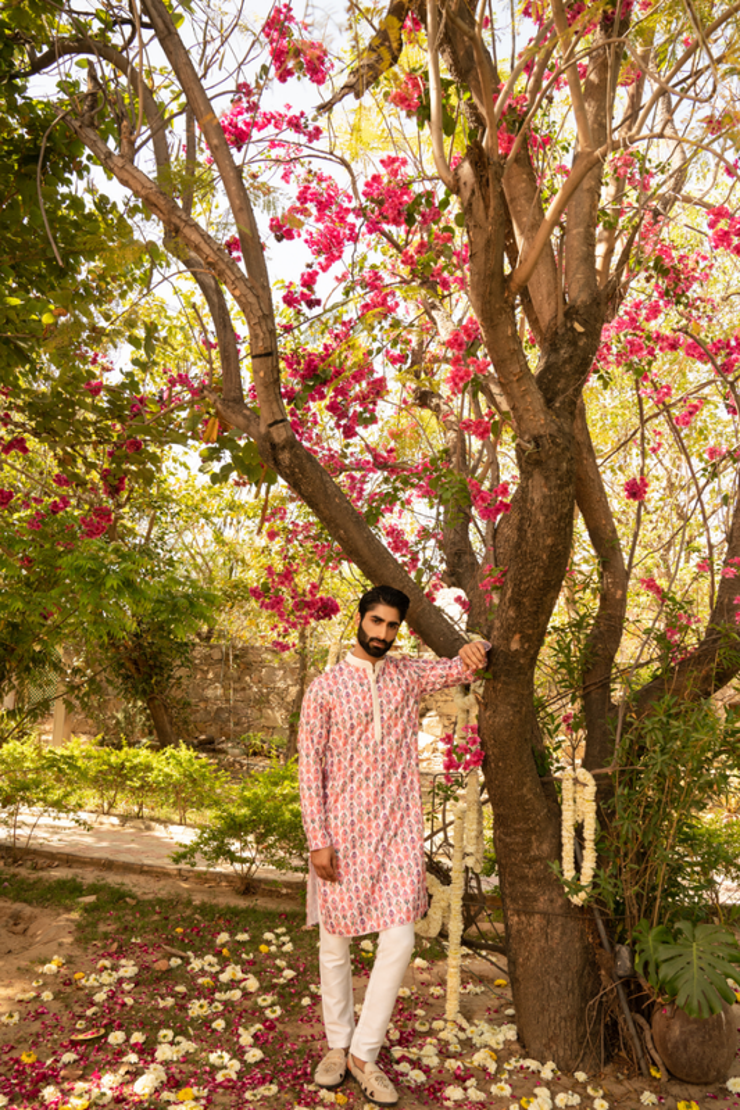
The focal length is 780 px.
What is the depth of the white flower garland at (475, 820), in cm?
280.3
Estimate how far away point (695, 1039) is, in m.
2.496
